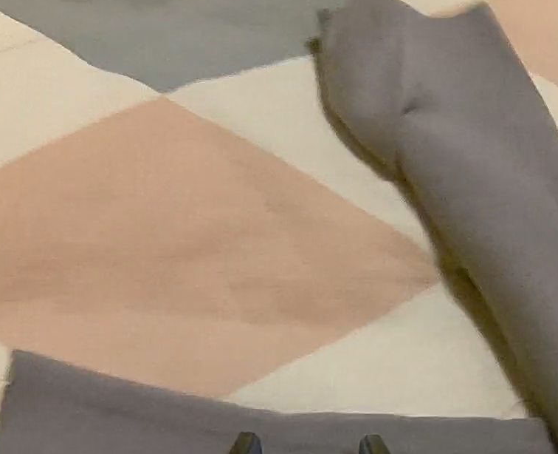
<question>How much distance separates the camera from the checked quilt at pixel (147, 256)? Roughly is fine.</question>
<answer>21 centimeters</answer>
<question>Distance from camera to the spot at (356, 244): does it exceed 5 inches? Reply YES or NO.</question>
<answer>YES</answer>
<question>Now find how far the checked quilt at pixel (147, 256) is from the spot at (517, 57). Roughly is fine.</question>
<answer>20 centimeters</answer>
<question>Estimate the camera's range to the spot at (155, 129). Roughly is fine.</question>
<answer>23 centimeters</answer>
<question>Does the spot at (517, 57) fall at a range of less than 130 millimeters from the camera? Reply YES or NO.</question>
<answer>NO</answer>
